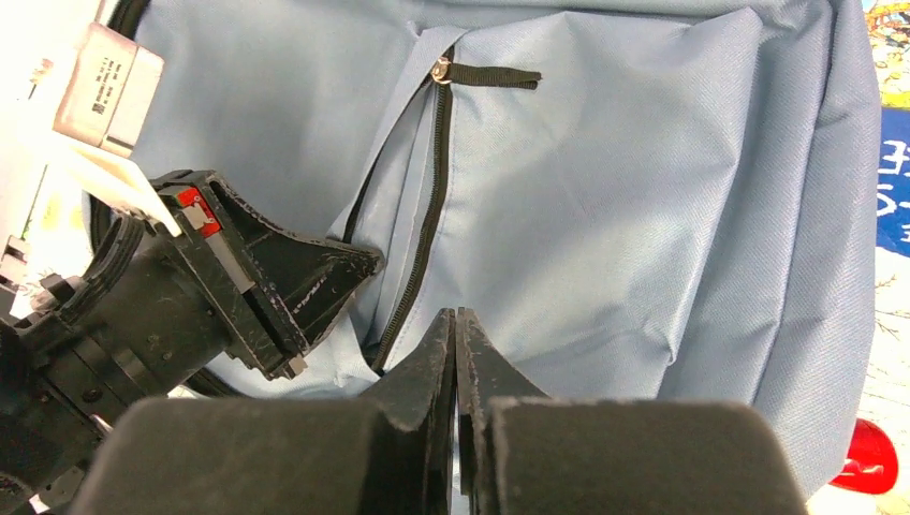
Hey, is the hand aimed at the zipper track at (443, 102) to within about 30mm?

yes

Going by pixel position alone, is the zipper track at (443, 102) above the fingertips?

Yes.

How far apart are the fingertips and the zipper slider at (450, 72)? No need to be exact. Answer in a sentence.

Right now, the zipper slider at (450, 72) is 158mm from the gripper tips.

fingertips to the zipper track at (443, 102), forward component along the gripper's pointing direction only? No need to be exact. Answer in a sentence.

The zipper track at (443, 102) lies ahead of the gripper tips, along the gripper axis, by 148mm.

